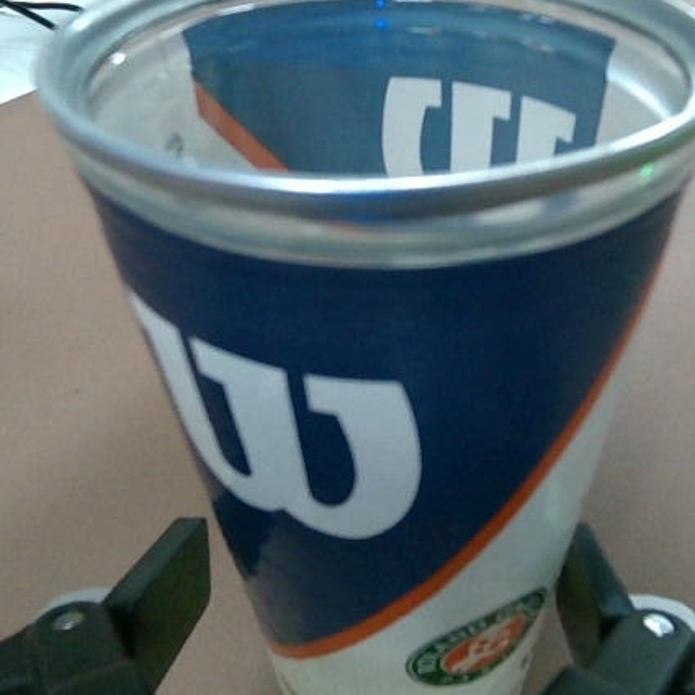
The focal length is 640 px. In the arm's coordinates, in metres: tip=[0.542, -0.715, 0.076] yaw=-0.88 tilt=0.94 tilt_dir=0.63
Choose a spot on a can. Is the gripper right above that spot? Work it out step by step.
Can: pixel (326, 121)
Spot straight below the gripper: (376, 677)
Gap right in the picture ≈ -0.018 m
Gap up in the picture ≈ 0.052 m
Picture right, in the arm's axes = (cos(yaw), sin(yaw)) = (cos(-0.88), sin(-0.88)) = (0.637, -0.771)
Picture up, in the arm's axes = (-sin(yaw), cos(yaw)) = (0.771, 0.637)
Move = gap right · picture right + gap up · picture up = -0.018 · (0.637, -0.771) + 0.052 · (0.771, 0.637) = (0.029, 0.047) m
Target = tip + move = (0.542, -0.715) + (0.029, 0.047) = (0.571, -0.668) m
Distance to move = √(0.029² + 0.047²) = 0.055 m
Lined up (within 0.02 m)? 0.055 ≥ 0.02, so no
